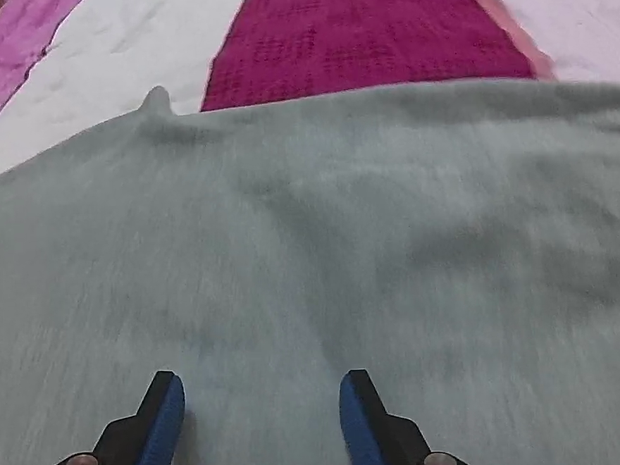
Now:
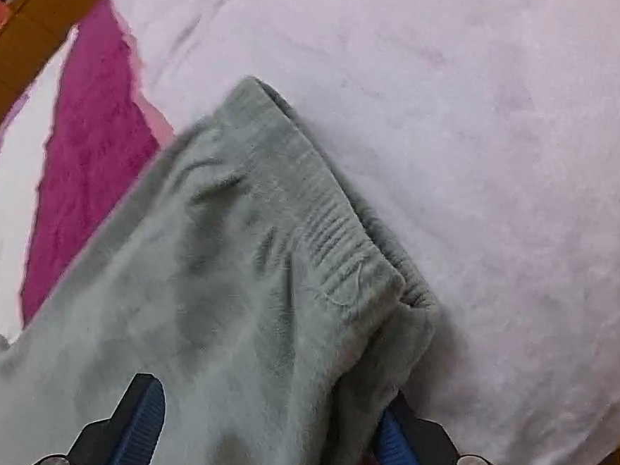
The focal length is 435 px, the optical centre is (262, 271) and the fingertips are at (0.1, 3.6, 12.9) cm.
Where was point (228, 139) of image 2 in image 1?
out of view
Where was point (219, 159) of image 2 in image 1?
out of view
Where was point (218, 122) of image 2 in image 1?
out of view
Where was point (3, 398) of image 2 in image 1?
[151, 162]
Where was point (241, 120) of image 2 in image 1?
out of view
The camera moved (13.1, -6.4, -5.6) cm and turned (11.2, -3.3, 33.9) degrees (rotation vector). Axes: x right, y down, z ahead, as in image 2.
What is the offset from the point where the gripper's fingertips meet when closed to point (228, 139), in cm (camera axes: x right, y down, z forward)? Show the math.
In image 1: out of view, so can't triangulate
Estimated depth: about 15.0 cm
Right of the camera: about -1.2 cm
Down from the camera: about -4.7 cm
Offset = (right, down, depth) - fingertips = (-1.2, -4.7, 15.0) - (0.1, 3.6, 12.9) = (-1.3, -8.3, 2.1) cm
Would the fingertips close on that exact spot? no
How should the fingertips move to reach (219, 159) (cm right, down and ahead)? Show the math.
In image 1: out of view, so can't triangulate
Estimated depth: about 15.2 cm
Right of the camera = (x - centre x) * depth / focal length = (219 - 262) * 15.2 / 435 = -1.5 cm
Down from the camera = (y - centre y) * depth / focal length = (159 - 271) * 15.2 / 435 = -3.9 cm
Offset = (right, down, depth) - fingertips = (-1.5, -3.9, 15.2) - (0.1, 3.6, 12.9) = (-1.6, -7.5, 2.3) cm
Would the fingertips close on that exact spot? no
